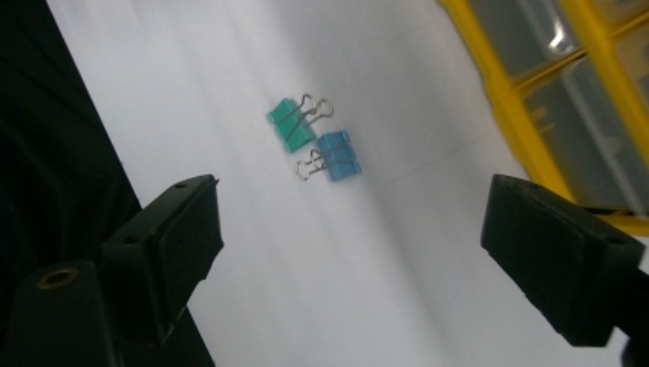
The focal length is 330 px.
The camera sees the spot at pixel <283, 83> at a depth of 0.310 m.
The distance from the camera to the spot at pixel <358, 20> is 0.315 m.
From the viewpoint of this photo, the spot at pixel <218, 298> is 0.301 m away.
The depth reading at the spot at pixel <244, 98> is 0.308 m.
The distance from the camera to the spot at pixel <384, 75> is 0.314 m.
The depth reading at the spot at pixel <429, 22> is 0.317 m.
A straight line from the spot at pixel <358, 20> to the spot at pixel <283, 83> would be 0.094 m long.
